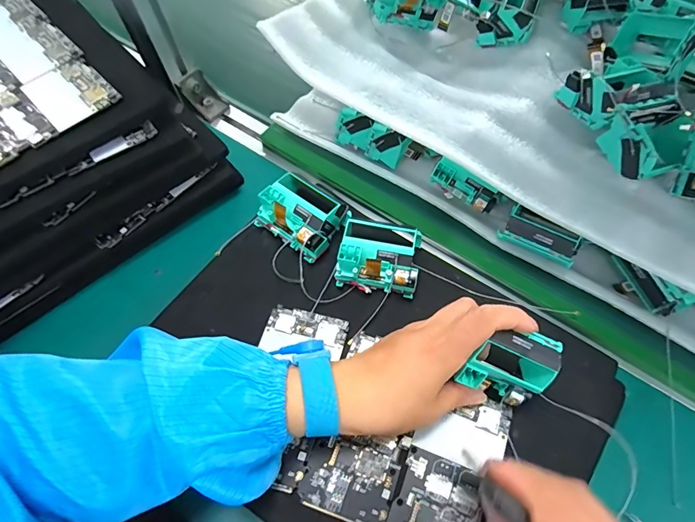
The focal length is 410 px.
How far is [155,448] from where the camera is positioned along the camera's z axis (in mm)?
246

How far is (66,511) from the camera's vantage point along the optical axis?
0.782ft

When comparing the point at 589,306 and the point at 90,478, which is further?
the point at 589,306

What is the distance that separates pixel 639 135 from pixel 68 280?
1.641 ft

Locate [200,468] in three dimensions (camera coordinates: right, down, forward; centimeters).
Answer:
(-8.1, 11.5, 23.8)

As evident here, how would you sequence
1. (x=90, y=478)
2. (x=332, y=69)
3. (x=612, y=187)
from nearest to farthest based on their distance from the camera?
1. (x=90, y=478)
2. (x=612, y=187)
3. (x=332, y=69)

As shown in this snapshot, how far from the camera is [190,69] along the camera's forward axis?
488 millimetres

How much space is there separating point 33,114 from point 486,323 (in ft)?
1.246

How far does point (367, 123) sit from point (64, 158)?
0.258m

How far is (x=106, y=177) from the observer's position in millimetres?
365

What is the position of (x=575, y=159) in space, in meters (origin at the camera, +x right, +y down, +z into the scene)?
(0.200, -0.088, 0.346)

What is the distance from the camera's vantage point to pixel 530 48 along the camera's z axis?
0.419 m

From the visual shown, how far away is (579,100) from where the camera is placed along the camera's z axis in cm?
34.9

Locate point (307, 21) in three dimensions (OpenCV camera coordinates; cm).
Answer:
(-3.9, -24.3, 42.6)

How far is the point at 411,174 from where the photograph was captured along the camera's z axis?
431 millimetres

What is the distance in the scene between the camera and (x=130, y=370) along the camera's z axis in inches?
9.94

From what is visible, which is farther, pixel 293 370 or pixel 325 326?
pixel 325 326

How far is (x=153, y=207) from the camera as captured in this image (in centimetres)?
40.6

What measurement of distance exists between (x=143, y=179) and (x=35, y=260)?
106 mm

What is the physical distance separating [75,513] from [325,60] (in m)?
0.410

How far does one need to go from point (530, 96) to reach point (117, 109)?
36.3 centimetres

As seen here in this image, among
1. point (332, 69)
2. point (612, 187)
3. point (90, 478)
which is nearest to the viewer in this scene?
point (90, 478)
